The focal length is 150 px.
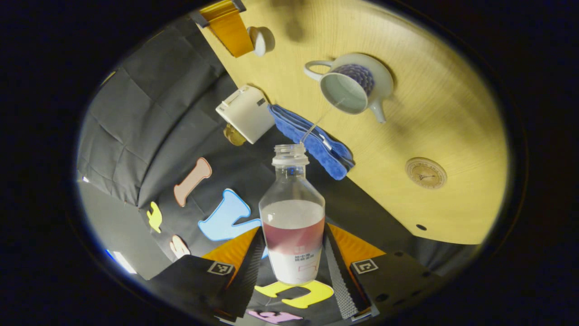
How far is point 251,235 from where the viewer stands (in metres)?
0.11

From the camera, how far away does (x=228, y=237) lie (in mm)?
528

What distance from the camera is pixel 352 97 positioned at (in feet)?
0.48

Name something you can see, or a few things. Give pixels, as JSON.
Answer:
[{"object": "round brown coaster", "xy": [425, 173]}, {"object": "clear water bottle", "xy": [293, 213]}, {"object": "open white teapot", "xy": [350, 85]}]

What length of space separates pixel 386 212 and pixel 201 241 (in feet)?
2.90

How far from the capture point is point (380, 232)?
0.45 metres

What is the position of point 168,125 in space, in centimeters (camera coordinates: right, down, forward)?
(-62.4, -23.4, 52.4)

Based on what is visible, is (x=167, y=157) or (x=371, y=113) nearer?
(x=371, y=113)

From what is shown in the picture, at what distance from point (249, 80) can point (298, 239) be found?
21.08 inches

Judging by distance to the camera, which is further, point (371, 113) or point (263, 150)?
point (263, 150)

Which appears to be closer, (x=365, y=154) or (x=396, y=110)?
(x=396, y=110)

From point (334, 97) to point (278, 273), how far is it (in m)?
0.25

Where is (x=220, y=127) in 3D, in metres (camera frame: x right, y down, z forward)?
(-0.375, -0.235, 0.689)

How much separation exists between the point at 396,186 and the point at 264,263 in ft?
1.95

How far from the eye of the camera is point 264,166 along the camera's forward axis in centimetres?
59.2

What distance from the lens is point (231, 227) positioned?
0.54m

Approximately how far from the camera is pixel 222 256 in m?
0.07

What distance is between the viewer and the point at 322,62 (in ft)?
0.47
